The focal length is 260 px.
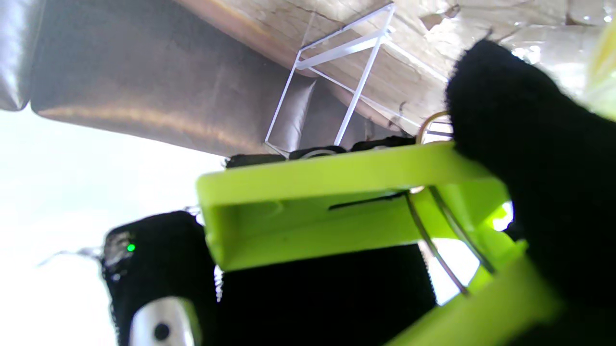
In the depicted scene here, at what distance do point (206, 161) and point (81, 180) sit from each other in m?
0.158

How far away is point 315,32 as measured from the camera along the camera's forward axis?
0.356 meters

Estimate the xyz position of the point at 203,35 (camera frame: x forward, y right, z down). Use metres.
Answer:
(0.383, -0.152, -0.201)

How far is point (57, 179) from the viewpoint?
30.7 cm

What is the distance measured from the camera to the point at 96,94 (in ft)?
1.016

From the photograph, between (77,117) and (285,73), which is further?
(285,73)

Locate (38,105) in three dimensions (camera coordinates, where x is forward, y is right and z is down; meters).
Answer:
(0.279, -0.290, -0.072)

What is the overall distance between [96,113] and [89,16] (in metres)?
0.108

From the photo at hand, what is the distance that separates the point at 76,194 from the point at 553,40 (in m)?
0.498

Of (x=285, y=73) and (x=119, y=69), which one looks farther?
(x=285, y=73)

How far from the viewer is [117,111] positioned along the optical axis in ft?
1.078

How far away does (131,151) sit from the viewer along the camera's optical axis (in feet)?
1.149

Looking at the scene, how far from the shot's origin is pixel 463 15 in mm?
188

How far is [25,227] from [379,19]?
446 millimetres

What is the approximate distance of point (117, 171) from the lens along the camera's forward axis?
1.138 ft

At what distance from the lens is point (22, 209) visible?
29.2 centimetres

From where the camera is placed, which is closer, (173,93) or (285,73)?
(173,93)

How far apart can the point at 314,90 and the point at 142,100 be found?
0.316 m

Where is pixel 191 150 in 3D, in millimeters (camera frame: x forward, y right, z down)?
(405, -178, -35)

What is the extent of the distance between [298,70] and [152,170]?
298mm

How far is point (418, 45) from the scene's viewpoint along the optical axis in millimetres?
247
